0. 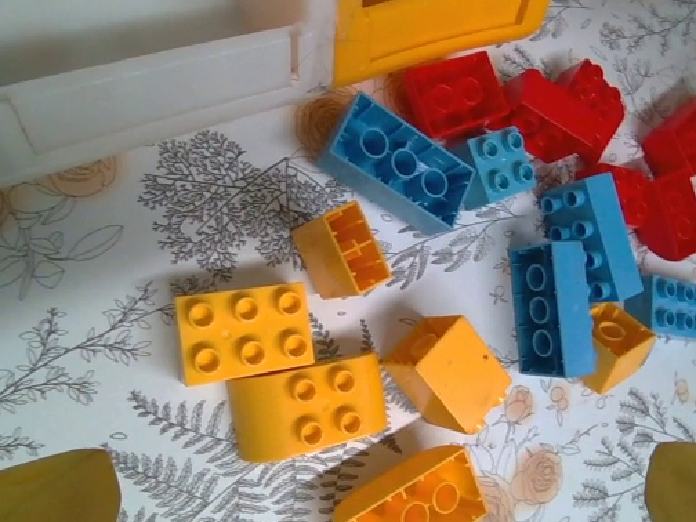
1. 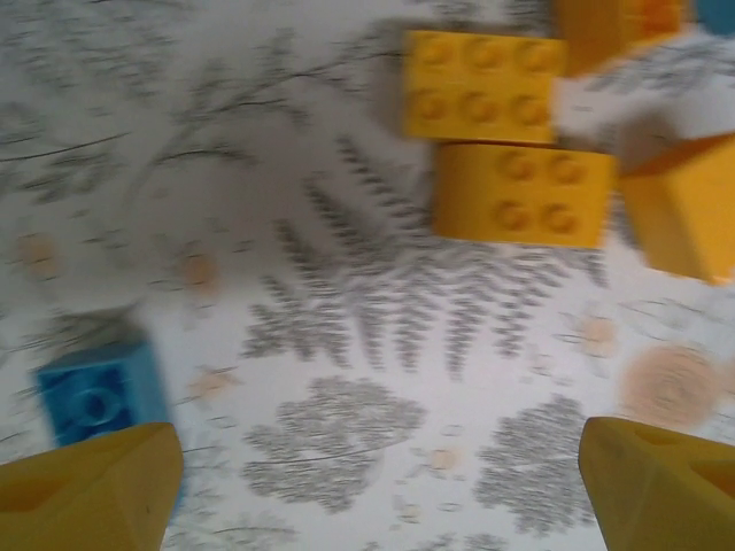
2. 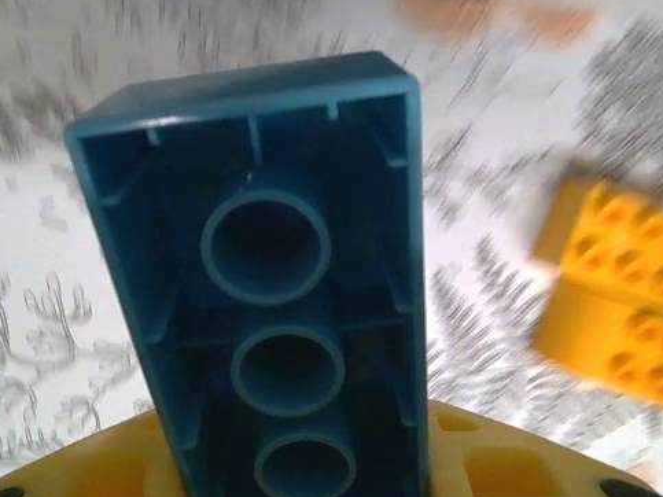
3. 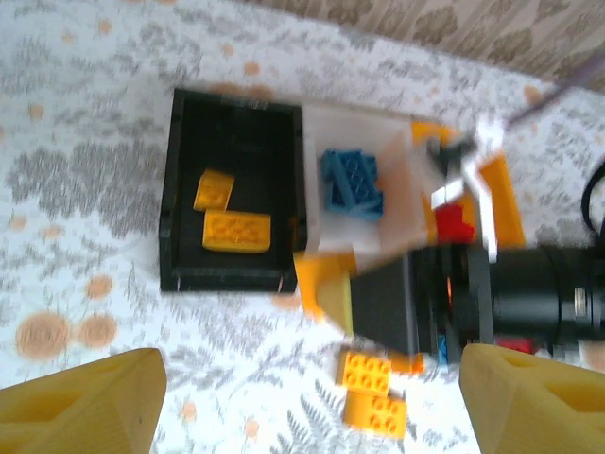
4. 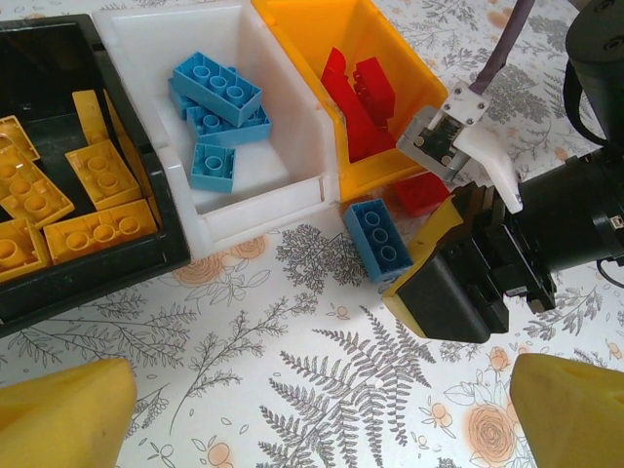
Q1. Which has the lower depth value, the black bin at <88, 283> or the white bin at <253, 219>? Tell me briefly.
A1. The black bin is closest.

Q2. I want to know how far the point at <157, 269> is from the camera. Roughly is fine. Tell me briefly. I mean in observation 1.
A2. Maybe 0.16 metres.

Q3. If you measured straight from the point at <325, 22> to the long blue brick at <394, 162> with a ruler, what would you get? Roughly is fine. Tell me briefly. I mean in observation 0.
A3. That's roughly 0.06 metres.

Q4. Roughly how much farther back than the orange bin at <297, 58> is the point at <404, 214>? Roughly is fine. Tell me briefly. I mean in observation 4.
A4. Approximately 0.06 metres.

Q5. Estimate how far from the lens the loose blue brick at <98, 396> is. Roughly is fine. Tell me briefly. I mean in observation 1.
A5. Close to 0.15 metres.

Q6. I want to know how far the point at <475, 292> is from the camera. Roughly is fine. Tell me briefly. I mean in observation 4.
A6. Somewhere near 0.21 metres.

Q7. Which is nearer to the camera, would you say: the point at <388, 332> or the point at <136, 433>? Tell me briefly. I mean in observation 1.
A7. That would be the point at <136, 433>.

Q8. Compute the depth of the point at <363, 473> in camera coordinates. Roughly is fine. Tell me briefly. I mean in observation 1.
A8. Looks like 0.18 metres.

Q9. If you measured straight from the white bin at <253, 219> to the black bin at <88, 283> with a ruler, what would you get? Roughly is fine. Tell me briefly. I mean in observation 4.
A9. 0.11 metres

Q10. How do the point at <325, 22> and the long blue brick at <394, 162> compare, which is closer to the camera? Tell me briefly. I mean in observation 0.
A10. That's the point at <325, 22>.

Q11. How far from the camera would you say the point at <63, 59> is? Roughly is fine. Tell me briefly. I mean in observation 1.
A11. The point at <63, 59> sits about 0.15 metres away.

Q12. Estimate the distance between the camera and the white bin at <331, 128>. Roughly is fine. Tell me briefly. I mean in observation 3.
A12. That's 0.38 metres.

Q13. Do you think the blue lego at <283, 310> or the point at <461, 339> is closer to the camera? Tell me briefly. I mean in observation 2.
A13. The blue lego at <283, 310> is closer to the camera.

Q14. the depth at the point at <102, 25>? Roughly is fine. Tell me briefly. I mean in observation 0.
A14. About 0.21 metres.

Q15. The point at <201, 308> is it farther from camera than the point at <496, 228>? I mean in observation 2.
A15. no

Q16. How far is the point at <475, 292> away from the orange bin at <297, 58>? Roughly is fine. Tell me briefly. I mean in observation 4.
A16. I get 0.21 metres.

